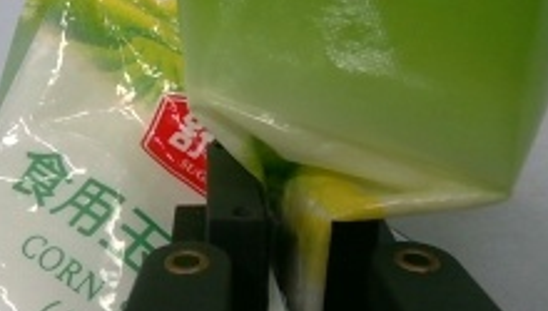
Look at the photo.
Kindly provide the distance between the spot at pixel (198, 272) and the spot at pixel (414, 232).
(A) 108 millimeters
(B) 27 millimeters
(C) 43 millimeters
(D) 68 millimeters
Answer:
(C) 43 millimeters
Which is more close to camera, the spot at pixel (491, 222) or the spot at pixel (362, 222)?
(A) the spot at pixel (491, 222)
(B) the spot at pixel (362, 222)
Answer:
(B) the spot at pixel (362, 222)
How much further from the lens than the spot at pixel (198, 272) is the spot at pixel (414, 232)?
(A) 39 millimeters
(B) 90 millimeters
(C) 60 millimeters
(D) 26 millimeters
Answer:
(D) 26 millimeters
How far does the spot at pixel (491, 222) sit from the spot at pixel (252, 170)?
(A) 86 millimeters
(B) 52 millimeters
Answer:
(B) 52 millimeters
